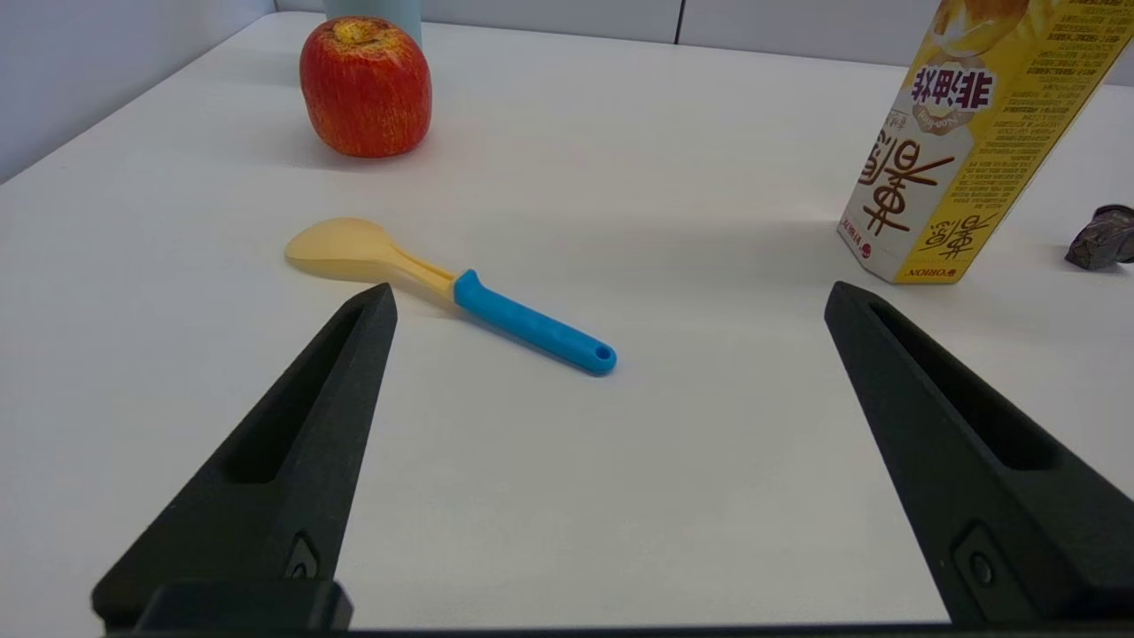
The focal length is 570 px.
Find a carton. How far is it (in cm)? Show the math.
Position in the image: (967, 141)
Edges: (909, 70), (1041, 165)
Size in the image = sqrt((1041 - 909)^2 + (165 - 70)^2) = 163 px
Real size: about 7.3 cm
Distance = focal length * real size / size in the image = 570 * 7.3 / 163 = 25.5 cm
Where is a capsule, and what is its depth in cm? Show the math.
Position in the image: (1101, 238)
Edges: (1099, 207), (1099, 269)
Size in the image = 269 - 207 = 62 px
Real size: about 3.6 cm
Distance = focal length * real size / size in the image = 570 * 3.6 / 62 = 33.1 cm
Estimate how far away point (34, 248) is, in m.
0.28
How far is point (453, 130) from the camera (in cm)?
40.4
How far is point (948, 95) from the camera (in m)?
0.25
